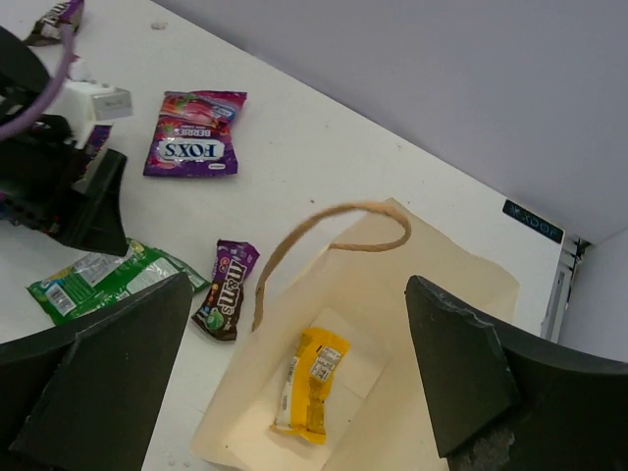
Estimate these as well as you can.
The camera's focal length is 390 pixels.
the green-white packet at column 99, row 280 z distance from camera: 17.5 in.
gripper lateral delta to the tan paper bag at column 335, row 301: 1.2 in to the right.
gripper lateral delta to the green-white packet at column 99, row 280: 9.6 in to the left.
forward reach from fingertips to the tan paper bag at column 335, row 301: 6.6 in.
